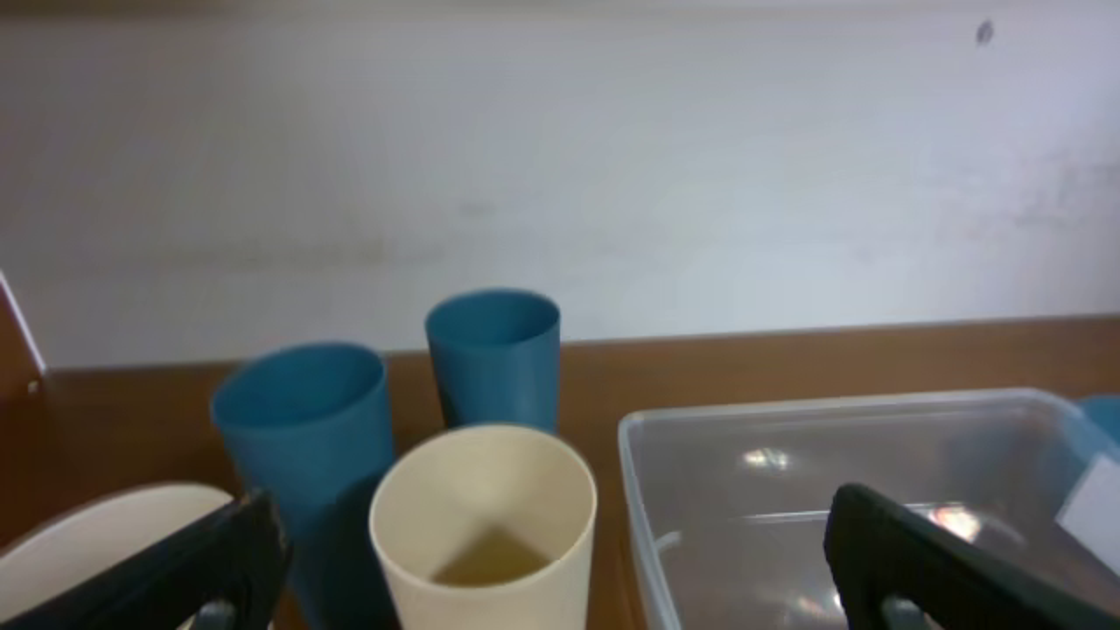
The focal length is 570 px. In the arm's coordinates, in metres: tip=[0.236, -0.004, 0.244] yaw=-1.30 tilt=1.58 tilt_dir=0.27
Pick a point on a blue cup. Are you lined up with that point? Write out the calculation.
Blue cup: at (492, 329)
Going straight down, the gripper lands: below the picture
Offset right in the picture ≈ -0.053 m
Offset up in the picture ≈ 0.304 m
Picture right, in the arm's axes = (cos(yaw), sin(yaw)) = (cos(-1.30), sin(-1.30)) = (0.267, -0.964)
Picture up, in the arm's axes = (-sin(yaw), cos(yaw)) = (0.964, 0.267)
Move = offset right × picture right + offset up × picture up = -0.053 × (0.267, -0.964) + 0.304 × (0.964, 0.267) = (0.279, 0.132) m
Goal = tip + move = (0.236, -0.004) + (0.279, 0.132) = (0.515, 0.128) m
Distance to move = √(0.279² + 0.132²) = 0.309 m
Lined up (within 0.02 m)? 0.309 ≥ 0.02, so no
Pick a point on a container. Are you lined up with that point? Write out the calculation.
Container: at (977, 455)
Going straight down, the gripper lands: below the picture
Offset right in the picture ≈ 0.304 m
Offset up in the picture ≈ 0.261 m
Picture right, in the arm's axes = (cos(yaw), sin(yaw)) = (cos(-1.30), sin(-1.30)) = (0.267, -0.964)
Picture up, in the arm's axes = (-sin(yaw), cos(yaw)) = (0.964, 0.267)
Move = offset right × picture right + offset up × picture up = 0.304 × (0.267, -0.964) + 0.261 × (0.964, 0.267) = (0.333, -0.223) m
Goal = tip + move = (0.236, -0.004) + (0.333, -0.223) = (0.569, -0.227) m
Distance to move = √(0.333² + (-0.223)²) = 0.401 m
Lined up (within 0.02 m)? 0.401 ≥ 0.02, so no
